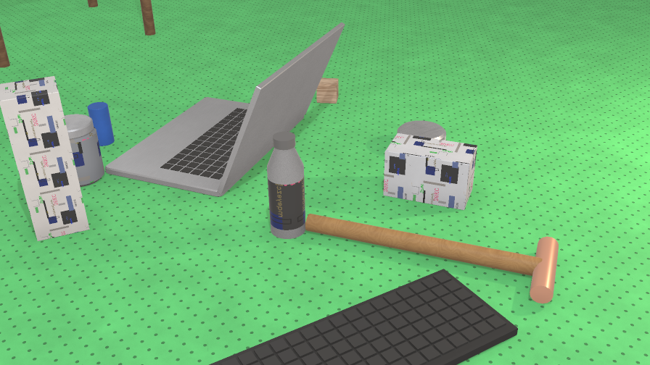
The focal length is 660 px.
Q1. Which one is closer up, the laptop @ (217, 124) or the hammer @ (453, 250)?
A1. The hammer.

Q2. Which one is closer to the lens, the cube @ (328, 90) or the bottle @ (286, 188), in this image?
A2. The bottle.

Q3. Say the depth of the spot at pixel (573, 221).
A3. About 0.96 m.

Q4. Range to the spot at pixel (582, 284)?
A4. About 0.83 m.

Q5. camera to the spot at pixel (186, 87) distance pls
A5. About 1.43 m.

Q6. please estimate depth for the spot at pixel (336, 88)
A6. About 1.33 m.

